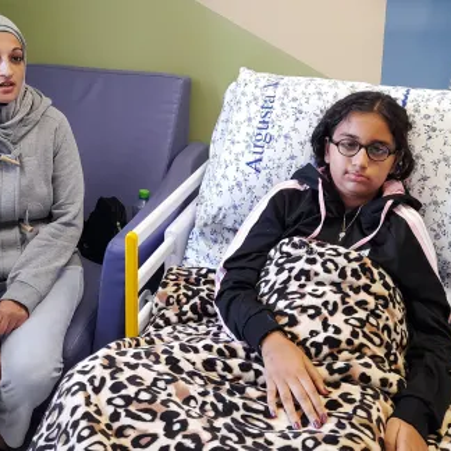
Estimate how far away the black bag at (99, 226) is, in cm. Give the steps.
Edge pixels: (119, 199), (84, 258)
Physical span ≈ 20.4 cm
Span in pixels = sqrt((119 - 84)^2 + (258 - 199)^2) = 69 px
Focal length ≈ 690 px
Distance from the camera = focal length * physical span / span in pixels = 690 * 20.4 / 69 = 204.0 cm
